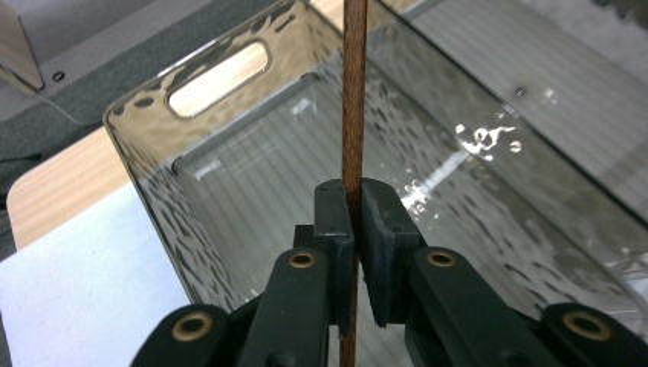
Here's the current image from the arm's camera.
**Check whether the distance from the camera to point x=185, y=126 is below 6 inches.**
No.

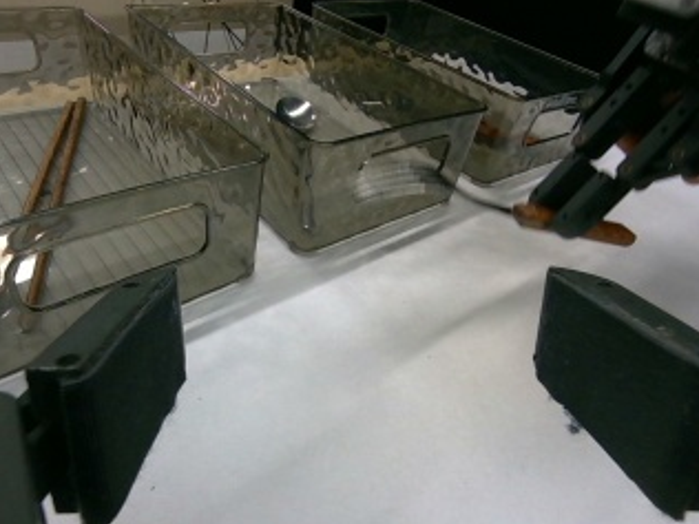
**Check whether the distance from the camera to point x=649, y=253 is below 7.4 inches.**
No.

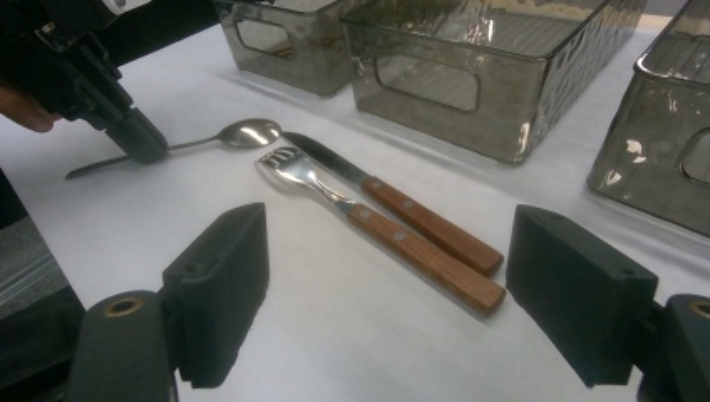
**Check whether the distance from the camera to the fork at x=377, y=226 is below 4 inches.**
No.

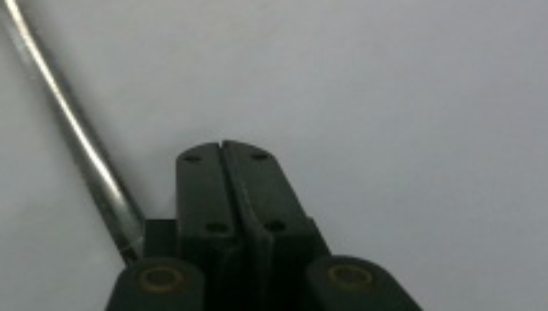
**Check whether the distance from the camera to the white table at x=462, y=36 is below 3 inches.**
No.

